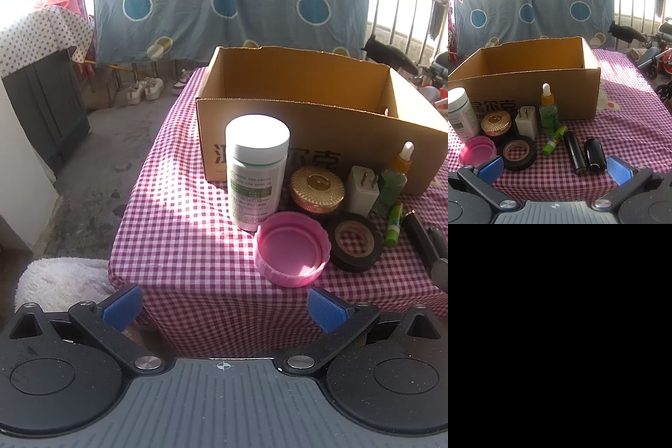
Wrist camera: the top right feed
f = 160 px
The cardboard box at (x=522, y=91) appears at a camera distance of 27.3 centimetres.
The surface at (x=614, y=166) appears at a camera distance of 10.6 centimetres.
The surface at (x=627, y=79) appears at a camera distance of 44.3 centimetres.
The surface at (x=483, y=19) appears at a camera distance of 136.1 centimetres.
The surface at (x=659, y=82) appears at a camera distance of 130.4 centimetres.
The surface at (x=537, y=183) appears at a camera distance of 21.5 centimetres.
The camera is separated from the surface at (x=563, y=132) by 28.1 centimetres.
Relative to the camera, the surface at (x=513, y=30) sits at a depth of 146.8 centimetres.
